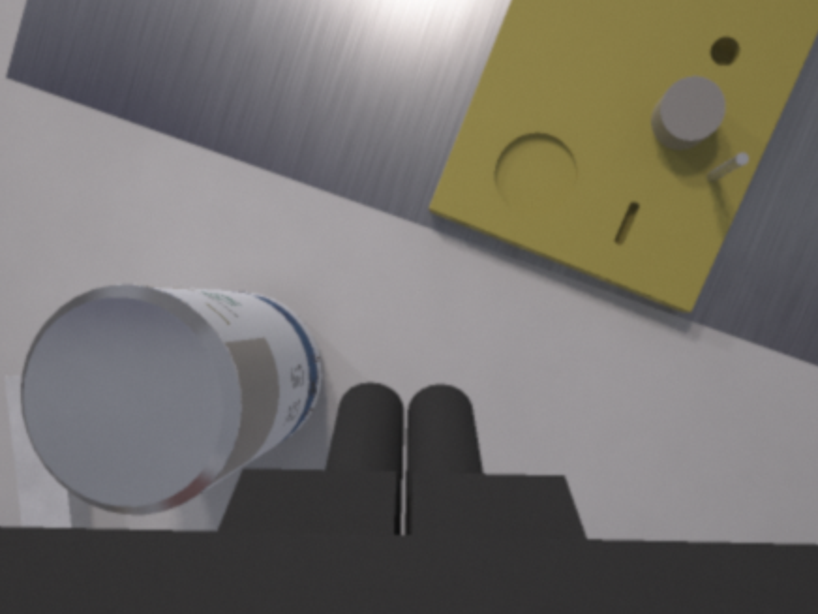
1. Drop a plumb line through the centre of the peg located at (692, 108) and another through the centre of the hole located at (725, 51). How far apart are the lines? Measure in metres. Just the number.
0.03
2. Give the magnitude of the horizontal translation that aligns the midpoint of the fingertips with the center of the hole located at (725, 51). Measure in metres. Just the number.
0.17
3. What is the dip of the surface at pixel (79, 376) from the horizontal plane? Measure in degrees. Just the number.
0
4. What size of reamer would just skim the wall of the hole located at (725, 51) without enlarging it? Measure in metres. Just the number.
0.01
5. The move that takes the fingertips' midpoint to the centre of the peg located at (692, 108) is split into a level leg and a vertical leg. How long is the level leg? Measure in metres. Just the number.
0.14
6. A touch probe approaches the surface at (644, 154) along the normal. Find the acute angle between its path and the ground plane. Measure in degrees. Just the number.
90
